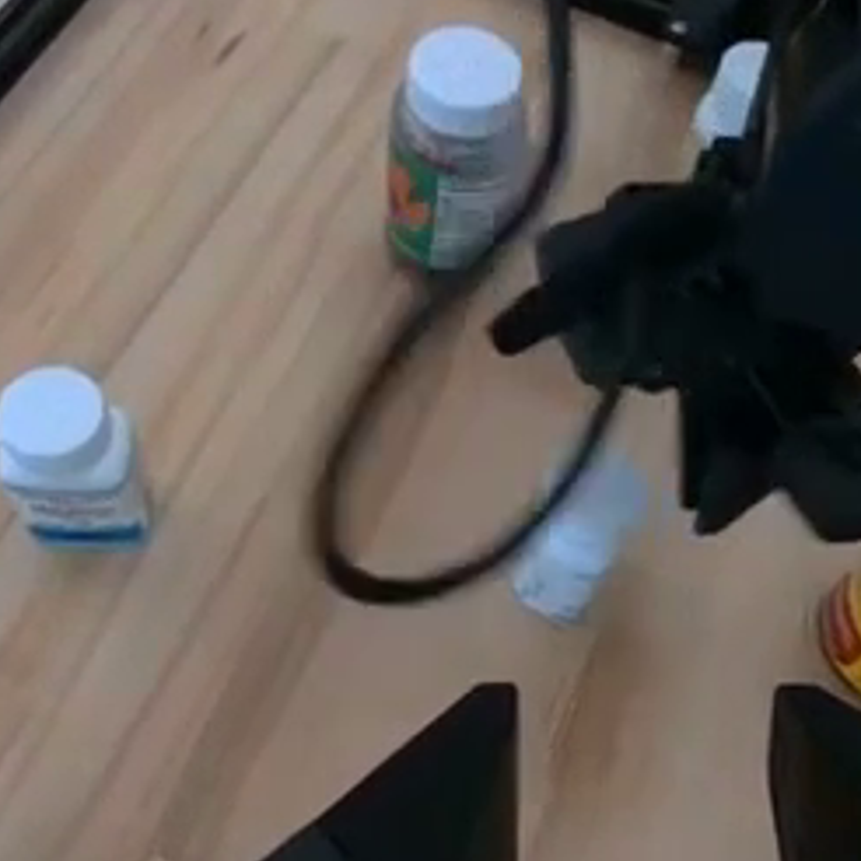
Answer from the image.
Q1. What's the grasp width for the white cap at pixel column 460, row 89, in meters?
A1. From the image, the width of the white cap at pixel column 460, row 89 is estimated at 0.048m.

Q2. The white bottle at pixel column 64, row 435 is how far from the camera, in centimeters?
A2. The white bottle at pixel column 64, row 435 appears at a camera distance of 41.9cm.

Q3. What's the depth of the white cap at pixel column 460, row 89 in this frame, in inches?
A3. The distance between the lens and the white cap at pixel column 460, row 89 is 19.2in.

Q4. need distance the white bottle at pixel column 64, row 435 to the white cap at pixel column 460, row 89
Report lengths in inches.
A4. The Euclidean distance from the white bottle at pixel column 64, row 435 to the white cap at pixel column 460, row 89 measures 8.7in.

